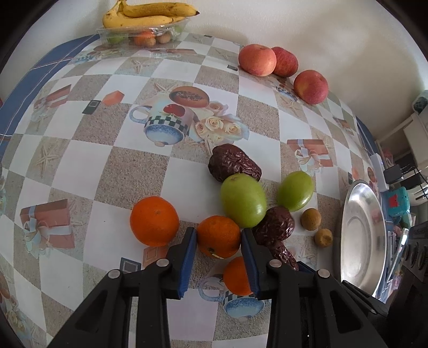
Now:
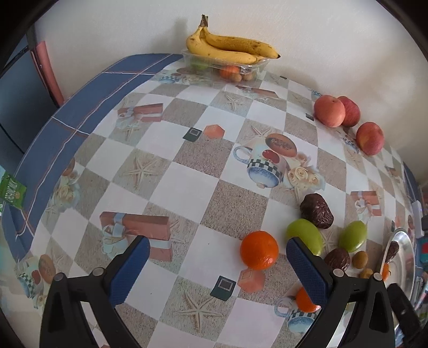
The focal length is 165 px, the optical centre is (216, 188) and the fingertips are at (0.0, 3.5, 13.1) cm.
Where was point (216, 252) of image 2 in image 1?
[113, 230]
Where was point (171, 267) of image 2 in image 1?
[75, 253]
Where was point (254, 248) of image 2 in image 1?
[140, 219]
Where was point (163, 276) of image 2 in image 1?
[72, 265]
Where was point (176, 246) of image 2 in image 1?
[76, 230]
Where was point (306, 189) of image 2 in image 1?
[221, 140]
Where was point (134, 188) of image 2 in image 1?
[40, 177]
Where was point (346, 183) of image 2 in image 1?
[279, 130]
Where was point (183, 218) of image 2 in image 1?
[79, 197]
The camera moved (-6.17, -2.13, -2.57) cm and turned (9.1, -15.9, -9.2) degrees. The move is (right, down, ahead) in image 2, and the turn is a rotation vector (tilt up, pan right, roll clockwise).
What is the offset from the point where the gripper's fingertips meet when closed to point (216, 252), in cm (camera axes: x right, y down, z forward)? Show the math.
In image 1: (113, 230)
Lens distortion: too large to triangulate
Depth by eye ≈ 16.2 cm
Right of the camera ≈ 0.0 cm
Down from the camera ≈ 6.6 cm
Offset = (right, down, depth) - fingertips = (0.0, 6.6, 16.2) - (0.0, 3.5, 13.1) = (0.0, 3.1, 3.1) cm
Would closing now pinch that exact spot? no
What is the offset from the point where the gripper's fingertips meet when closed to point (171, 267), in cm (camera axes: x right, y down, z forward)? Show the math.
In image 1: (75, 253)
Lens distortion: too large to triangulate
Depth by eye ≈ 15.1 cm
Right of the camera ≈ -4.7 cm
Down from the camera ≈ 8.1 cm
Offset = (right, down, depth) - fingertips = (-4.7, 8.1, 15.1) - (0.0, 3.5, 13.1) = (-4.7, 4.6, 2.0) cm
Would closing now pinch that exact spot? no
